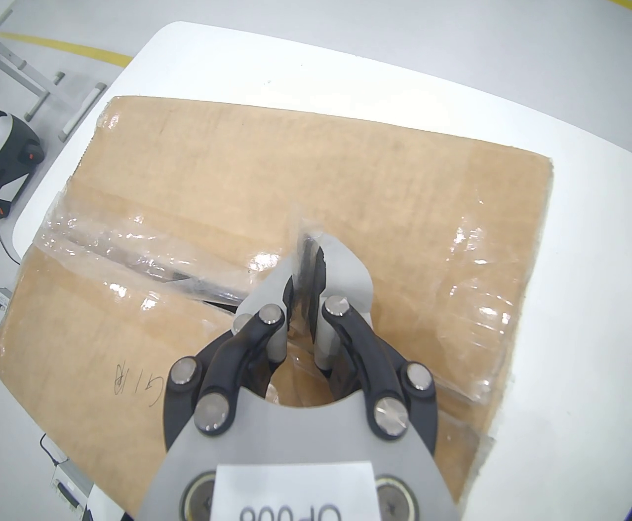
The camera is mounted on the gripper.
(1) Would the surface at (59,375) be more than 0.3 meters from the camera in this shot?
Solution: no
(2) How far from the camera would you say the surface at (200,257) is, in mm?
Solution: Estimated at 145 millimeters.
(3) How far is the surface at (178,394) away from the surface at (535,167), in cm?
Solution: They're about 17.4 centimeters apart.
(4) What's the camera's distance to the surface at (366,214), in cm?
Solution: Roughly 12.7 centimeters.
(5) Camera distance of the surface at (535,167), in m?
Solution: Around 0.106 meters.
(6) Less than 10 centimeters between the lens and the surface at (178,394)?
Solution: yes
